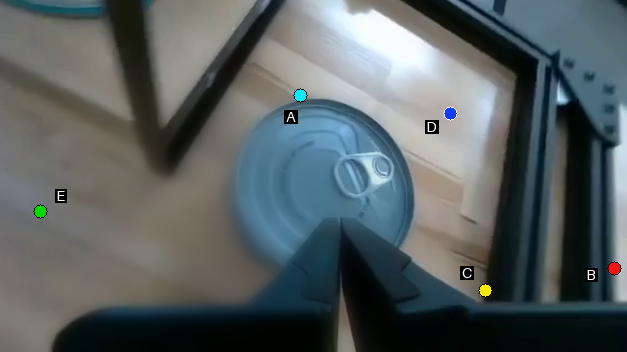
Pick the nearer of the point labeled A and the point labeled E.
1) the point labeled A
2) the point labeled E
2
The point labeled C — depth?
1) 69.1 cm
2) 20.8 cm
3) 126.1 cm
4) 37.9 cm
2
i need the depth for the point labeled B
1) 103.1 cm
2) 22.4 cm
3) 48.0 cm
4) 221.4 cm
2
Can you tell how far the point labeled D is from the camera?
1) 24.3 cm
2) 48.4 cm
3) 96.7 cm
1
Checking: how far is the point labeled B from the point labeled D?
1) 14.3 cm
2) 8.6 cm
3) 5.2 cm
1
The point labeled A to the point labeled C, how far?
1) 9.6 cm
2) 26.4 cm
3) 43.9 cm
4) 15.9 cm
4
